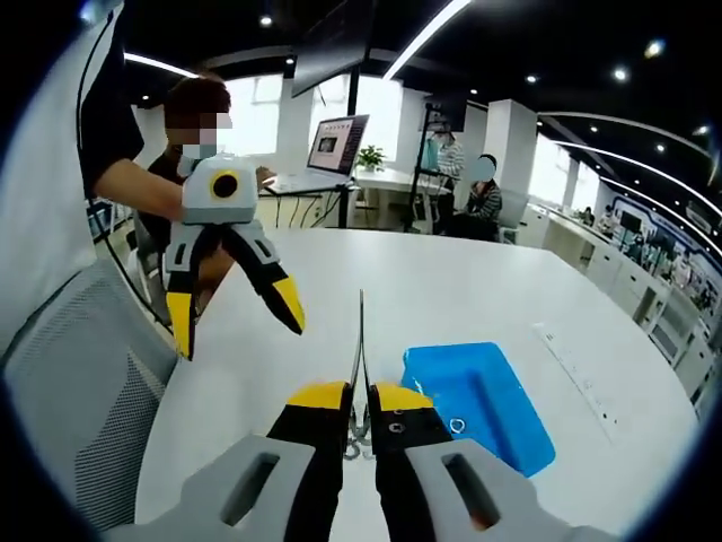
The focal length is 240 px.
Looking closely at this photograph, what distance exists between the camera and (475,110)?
346.4 centimetres

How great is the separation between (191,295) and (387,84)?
186.01 inches

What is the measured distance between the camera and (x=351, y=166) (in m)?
0.704

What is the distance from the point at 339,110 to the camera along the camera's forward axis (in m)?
3.488

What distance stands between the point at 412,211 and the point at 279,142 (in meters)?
2.981

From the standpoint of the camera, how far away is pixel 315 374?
0.829ft

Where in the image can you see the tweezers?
(361, 339)

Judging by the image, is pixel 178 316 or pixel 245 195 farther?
pixel 245 195

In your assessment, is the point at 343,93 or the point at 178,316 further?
the point at 343,93

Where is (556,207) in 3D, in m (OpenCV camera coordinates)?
(4.429, -1.553, 3.916)

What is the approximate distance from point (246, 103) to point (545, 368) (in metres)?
4.984

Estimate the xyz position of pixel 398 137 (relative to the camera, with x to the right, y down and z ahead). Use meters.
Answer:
(0.664, -2.521, 3.792)

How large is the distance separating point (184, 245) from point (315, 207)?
3605mm

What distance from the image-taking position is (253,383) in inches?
8.88

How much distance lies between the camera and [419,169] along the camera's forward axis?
168.5 centimetres

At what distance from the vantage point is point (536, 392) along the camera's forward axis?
232 mm

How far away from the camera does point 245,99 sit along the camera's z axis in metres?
3.088

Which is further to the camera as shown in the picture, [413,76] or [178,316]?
[413,76]
